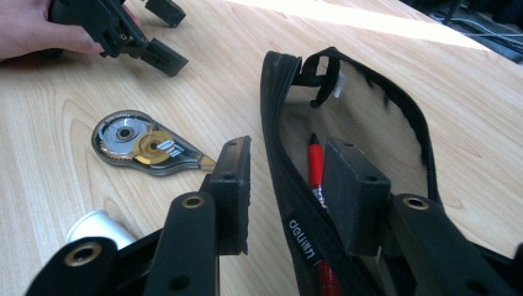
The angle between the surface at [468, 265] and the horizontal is 32°.
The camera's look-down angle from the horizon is 54°.
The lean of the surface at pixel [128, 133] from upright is 86°.
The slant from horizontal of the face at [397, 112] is 85°.
